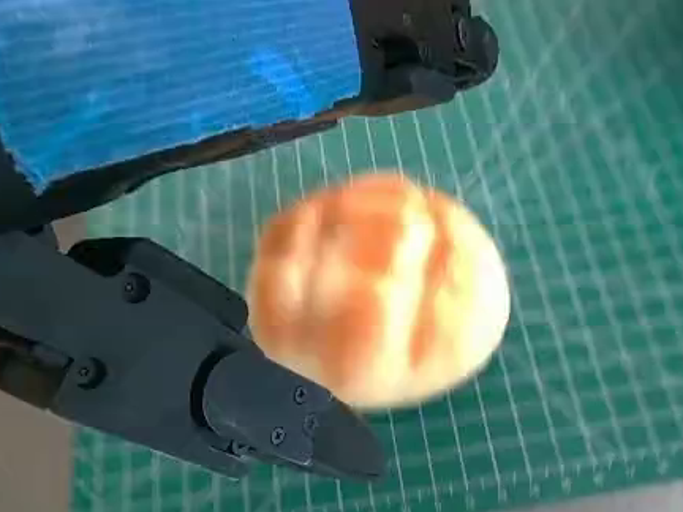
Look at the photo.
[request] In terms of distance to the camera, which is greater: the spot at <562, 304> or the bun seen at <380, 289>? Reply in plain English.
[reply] My answer is the spot at <562, 304>.
